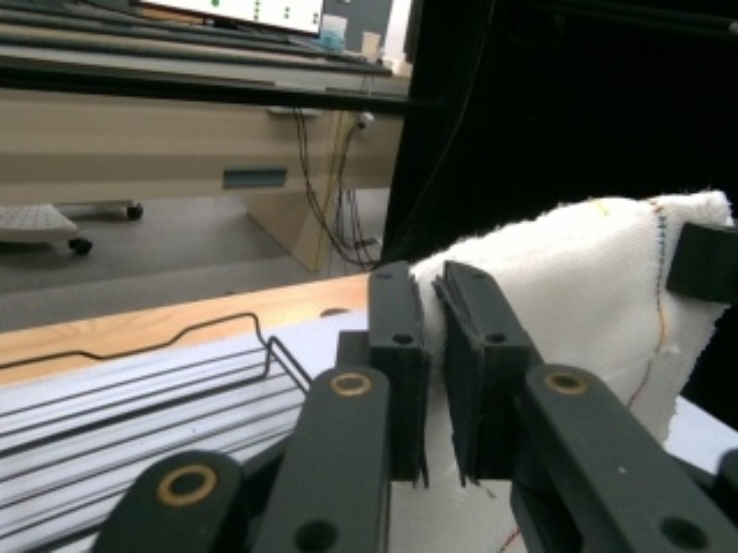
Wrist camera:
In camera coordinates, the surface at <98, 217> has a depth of 1940 mm.
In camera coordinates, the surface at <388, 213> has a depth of 1611 mm.
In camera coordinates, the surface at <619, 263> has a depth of 142 mm.
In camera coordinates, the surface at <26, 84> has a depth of 854 mm.
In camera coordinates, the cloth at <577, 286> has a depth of 136 mm.
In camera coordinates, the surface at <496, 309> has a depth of 88 mm.
